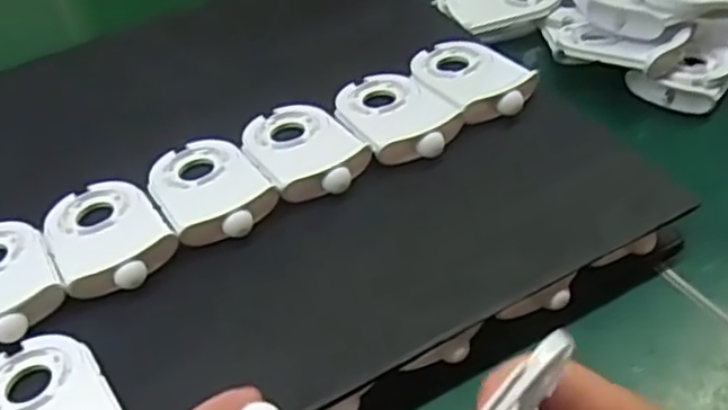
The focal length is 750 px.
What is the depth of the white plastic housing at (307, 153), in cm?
43.7
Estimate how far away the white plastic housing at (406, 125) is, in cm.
45.3
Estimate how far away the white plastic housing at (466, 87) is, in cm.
47.3
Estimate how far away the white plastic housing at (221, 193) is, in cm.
41.7
